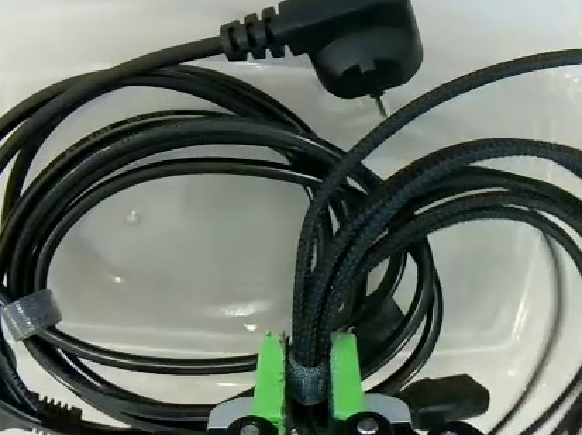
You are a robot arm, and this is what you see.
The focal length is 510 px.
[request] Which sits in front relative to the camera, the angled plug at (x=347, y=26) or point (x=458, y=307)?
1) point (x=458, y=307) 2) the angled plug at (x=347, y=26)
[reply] 2)
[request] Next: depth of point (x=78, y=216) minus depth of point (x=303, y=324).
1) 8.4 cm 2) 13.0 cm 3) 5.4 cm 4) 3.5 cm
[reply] 4)
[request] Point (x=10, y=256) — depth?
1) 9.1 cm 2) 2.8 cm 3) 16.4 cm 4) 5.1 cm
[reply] 3)
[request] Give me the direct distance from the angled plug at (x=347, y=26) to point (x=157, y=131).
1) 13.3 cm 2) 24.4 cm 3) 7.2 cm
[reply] 3)
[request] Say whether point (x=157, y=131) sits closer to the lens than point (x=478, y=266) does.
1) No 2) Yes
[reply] 2)
